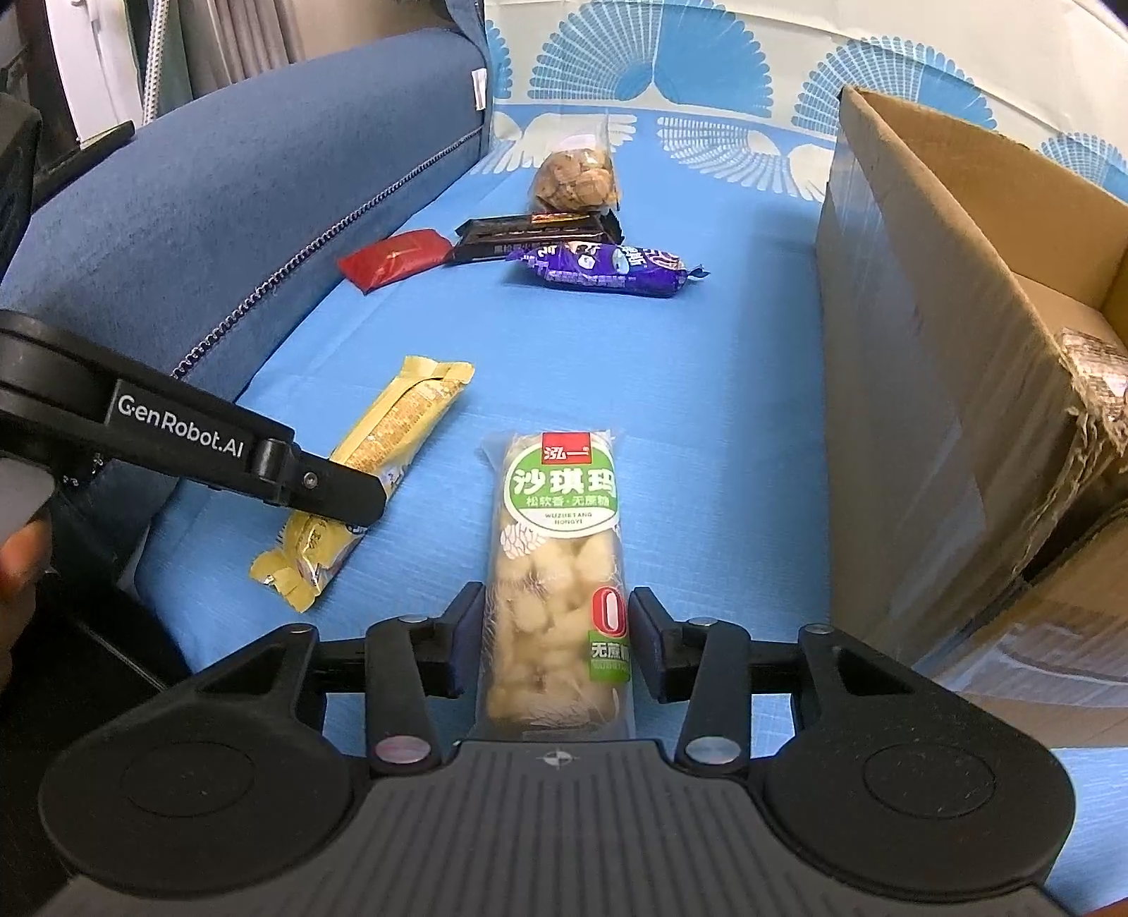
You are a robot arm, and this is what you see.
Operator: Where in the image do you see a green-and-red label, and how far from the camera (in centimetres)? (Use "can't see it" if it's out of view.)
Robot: x=562, y=496, 15 cm
